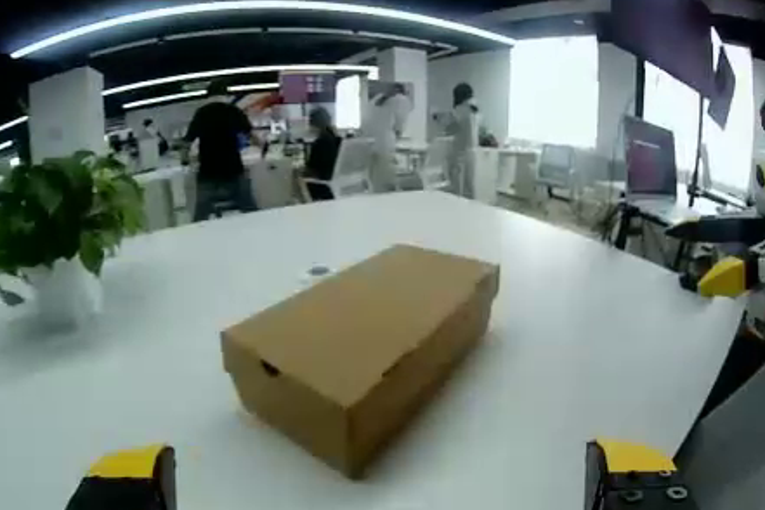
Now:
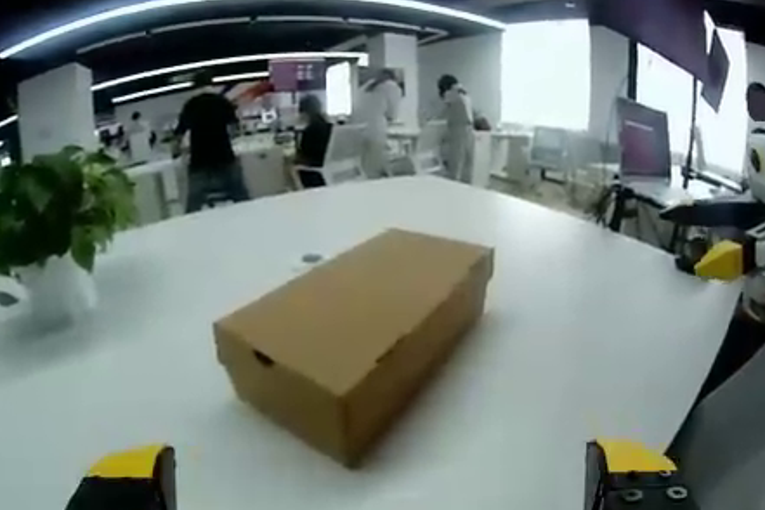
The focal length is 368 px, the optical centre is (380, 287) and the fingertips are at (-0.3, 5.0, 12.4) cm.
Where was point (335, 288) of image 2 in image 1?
[342, 301]
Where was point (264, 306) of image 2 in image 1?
[271, 316]
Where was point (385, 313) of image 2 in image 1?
[391, 326]
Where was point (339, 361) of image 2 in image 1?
[345, 372]
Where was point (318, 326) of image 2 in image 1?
[324, 340]
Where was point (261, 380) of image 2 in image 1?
[266, 389]
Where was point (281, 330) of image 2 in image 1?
[288, 340]
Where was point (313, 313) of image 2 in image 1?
[319, 326]
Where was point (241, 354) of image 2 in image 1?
[248, 363]
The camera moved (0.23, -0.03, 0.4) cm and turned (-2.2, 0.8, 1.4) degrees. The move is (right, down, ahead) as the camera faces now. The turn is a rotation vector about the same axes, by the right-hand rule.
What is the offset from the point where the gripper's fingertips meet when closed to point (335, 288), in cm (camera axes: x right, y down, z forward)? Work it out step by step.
In image 1: (342, 301)
Lens distortion: small
Without the rotation = (342, 301) rotated by (2.2, -0.8, -1.4) degrees = (337, 288)
Disparity in x = 337 - 335 = 2 px, too small to triangulate
Depth by eye ~ 36.1 cm
Right of the camera = (x - centre x) * depth / focal length = (335 - 380) * 36.1 / 368 = -4.4 cm
Down from the camera = (y - centre y) * depth / focal length = (288 - 287) * 36.1 / 368 = 0.1 cm
From the fingertips = (right, down, depth) - fingertips = (-4.4, 0.1, 36.1) - (-0.3, 5.0, 12.4) = (-4.1, -4.9, 23.7) cm
Between the fingers? no
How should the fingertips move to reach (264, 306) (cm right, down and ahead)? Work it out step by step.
In image 1: (271, 316)
Lens distortion: small
Without the rotation = (271, 316) rotated by (2.2, -0.8, -1.4) degrees = (266, 305)
Disparity in x = 266 - 264 = 2 px, too small to triangulate
Depth by eye ~ 33.4 cm
Right of the camera ~ -11.0 cm
Down from the camera ~ 1.8 cm
From the fingertips = (right, down, depth) - fingertips = (-11.0, 1.8, 33.4) - (-0.3, 5.0, 12.4) = (-10.7, -3.2, 21.0) cm
Between the fingers? no
